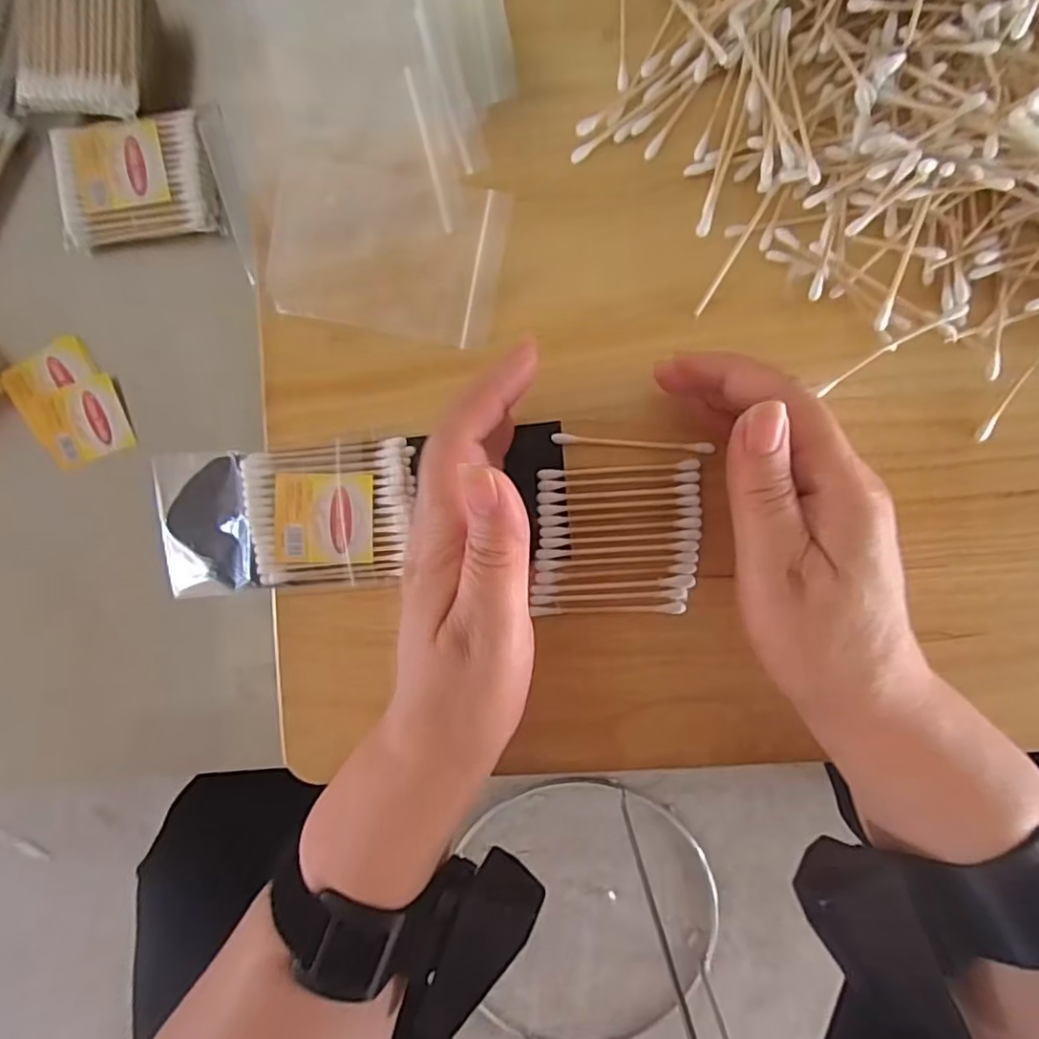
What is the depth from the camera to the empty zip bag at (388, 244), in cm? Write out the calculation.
Edge pixels: (270, 228), (499, 273)
Physical size parallel to the image plane ≈ 10.3 cm
Size in pixels = √((499 - 270)² + (273 - 228)²) = 233 px
Focal length ≈ 640 px
Depth = focal length × physical size / size in pixels = 640 × 10.3 / 233 = 28.3 cm
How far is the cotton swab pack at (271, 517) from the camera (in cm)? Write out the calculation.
Edge pixels: (158, 522), (413, 500)
Physical size parallel to the image plane ≈ 11.6 cm
Size in pixels = √((413 - 158)² + (522 - 500)²) = 256 px
Depth = focal length × physical size / size in pixels = 640 × 11.6 / 256 = 29.0 cm
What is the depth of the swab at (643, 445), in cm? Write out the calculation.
Edge pixels: (551, 439), (715, 449)
Physical size parallel to the image plane ≈ 7.3 cm
Size in pixels = √((715 - 551)² + (449 - 439)²) = 164 px
Depth = focal length × physical size / size in pixels = 640 × 7.3 / 164 = 28.5 cm
